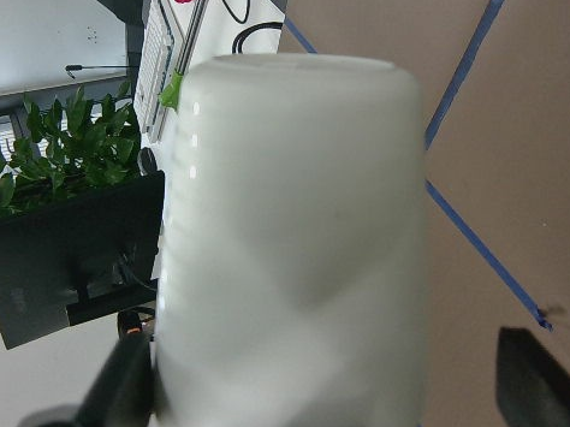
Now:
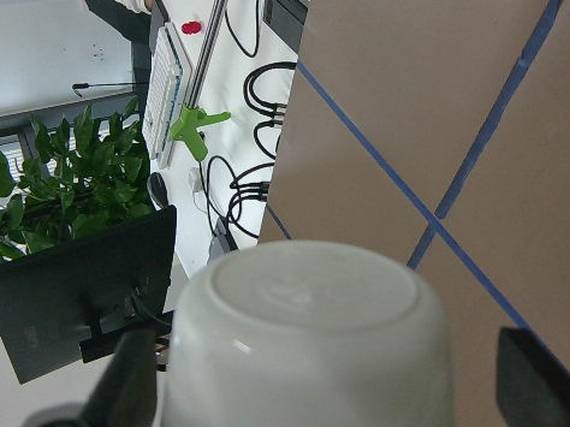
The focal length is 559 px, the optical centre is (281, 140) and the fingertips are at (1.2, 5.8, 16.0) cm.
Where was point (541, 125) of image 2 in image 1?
[512, 61]
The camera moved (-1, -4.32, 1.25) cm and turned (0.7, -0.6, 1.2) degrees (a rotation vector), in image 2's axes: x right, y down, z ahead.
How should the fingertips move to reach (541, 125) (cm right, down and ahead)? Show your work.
In image 1: (512, 61)
Lens distortion: small
Corrected for the turn = (512, 61) rotated by (-0.7, 0.6, -1.2) degrees = (517, 63)
Parallax in y = 63 − 125 = -62 px
Pixels from centre = 63 − 140 = -77 px
Depth = (focal length × move down − pixels from centre × move ahead) / parallax = (559 × (-4.32) − (-77) × 1.25) / (-62) = (-2414.88 − (-96.25)) / (-62) = -2318.63 / (-62) = 37.4 cm
Right of the camera = (x − centre x) × depth / focal length = (541 − 281) × 37.4 / 559 = 17.4 cm
Down from the camera = (y − centre y) × depth / focal length = (125 − 140) × 37.4 / 559 = -1.0 cm
Offset = (right, down, depth) − fingertips = (17.4, -1.0, 37.4) − (1.2, 5.8, 16.0) = (16.2, -6.8, 21.4) cm
If I closed now, would that point be between the fingertips? no
